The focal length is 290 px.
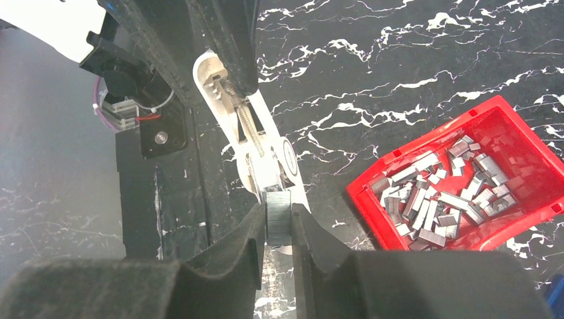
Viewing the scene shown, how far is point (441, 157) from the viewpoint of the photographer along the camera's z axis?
357mm

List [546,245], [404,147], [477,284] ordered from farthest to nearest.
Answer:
[546,245] → [404,147] → [477,284]

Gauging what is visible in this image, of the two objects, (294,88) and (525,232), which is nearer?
(525,232)

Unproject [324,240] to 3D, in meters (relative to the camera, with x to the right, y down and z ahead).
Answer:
(0.015, 0.027, 0.101)

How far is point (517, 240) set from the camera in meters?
0.321

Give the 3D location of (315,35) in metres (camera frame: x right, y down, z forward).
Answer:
(0.051, -0.196, 0.442)

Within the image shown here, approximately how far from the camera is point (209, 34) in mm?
106

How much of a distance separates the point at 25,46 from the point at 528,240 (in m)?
0.839

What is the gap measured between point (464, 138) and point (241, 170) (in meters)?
0.318

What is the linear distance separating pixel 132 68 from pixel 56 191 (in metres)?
0.241

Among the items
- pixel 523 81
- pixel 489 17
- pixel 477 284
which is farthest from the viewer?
pixel 489 17

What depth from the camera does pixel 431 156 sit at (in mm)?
354

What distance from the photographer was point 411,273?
0.041 metres

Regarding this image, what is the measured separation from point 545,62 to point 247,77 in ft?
1.488

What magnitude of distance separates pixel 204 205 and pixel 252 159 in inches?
10.43

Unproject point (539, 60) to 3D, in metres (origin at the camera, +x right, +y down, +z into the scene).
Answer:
(0.341, -0.136, 0.378)

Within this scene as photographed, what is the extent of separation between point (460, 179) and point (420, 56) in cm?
18.2

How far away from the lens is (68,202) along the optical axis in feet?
1.380

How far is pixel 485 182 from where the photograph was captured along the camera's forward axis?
1.114 ft

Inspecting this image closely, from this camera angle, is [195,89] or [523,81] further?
[523,81]

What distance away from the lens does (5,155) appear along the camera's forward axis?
1.518 ft

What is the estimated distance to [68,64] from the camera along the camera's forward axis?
50.2cm

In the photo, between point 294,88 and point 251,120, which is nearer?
point 251,120
